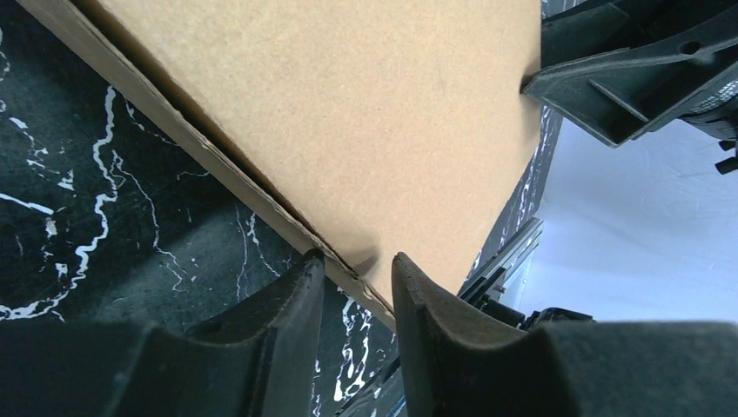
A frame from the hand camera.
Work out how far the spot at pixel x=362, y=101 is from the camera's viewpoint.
13 cm from the camera.
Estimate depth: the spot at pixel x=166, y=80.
Looks like 8 cm.
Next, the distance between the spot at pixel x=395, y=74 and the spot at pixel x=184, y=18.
Just about 7 cm.
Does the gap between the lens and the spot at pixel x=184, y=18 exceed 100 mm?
Nope
